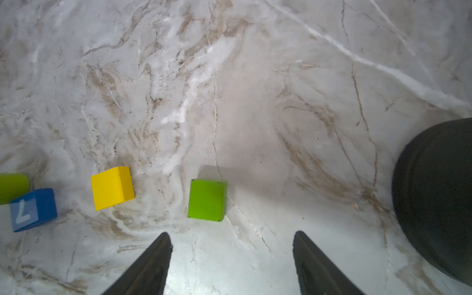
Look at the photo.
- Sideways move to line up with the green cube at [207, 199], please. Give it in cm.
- Left 1.9 cm.
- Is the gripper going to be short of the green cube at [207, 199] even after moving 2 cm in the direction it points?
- Yes.
